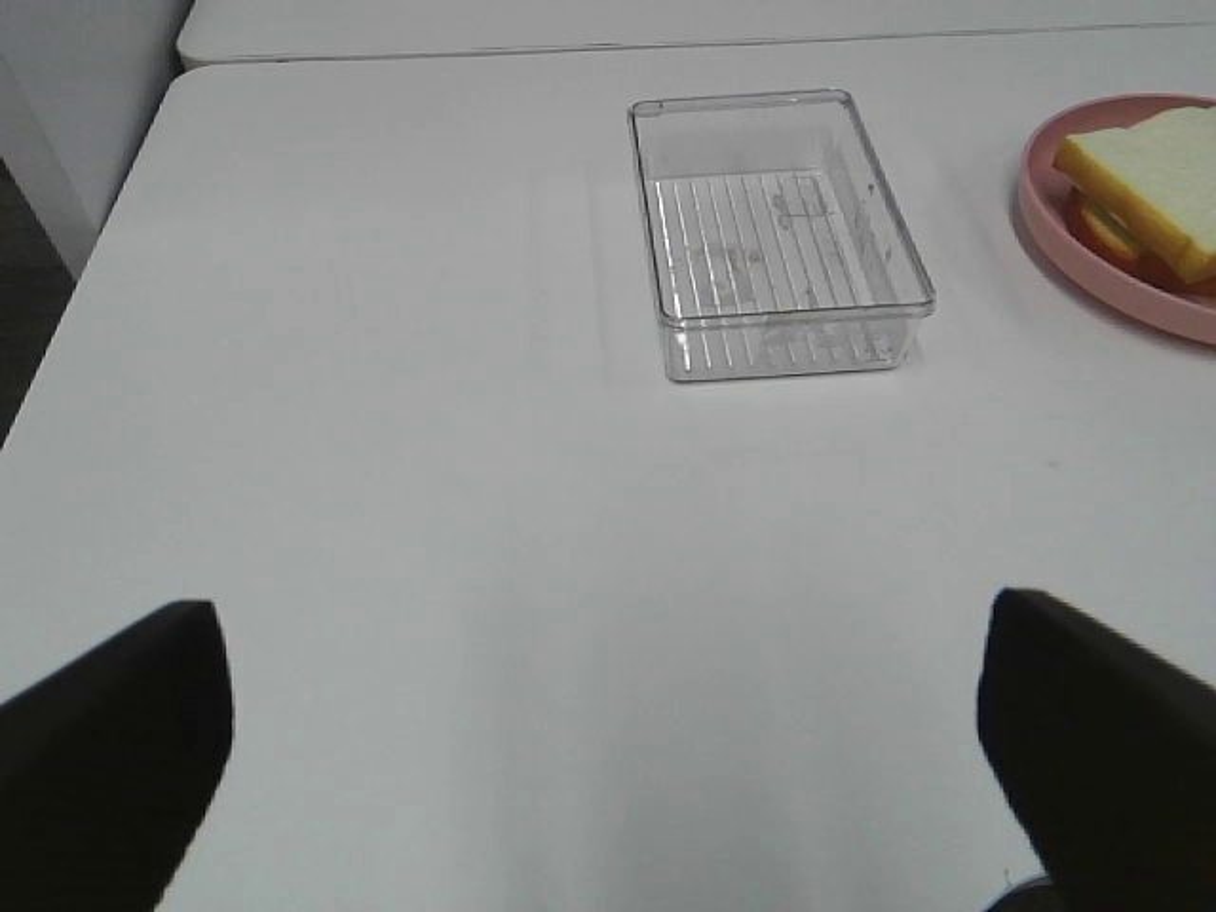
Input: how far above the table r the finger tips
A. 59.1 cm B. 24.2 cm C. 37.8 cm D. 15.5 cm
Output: B
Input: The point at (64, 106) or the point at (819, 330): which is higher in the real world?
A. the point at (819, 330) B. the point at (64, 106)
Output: B
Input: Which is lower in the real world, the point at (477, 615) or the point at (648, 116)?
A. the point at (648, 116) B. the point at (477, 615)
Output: B
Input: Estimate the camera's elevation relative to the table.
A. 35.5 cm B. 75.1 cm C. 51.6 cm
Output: A
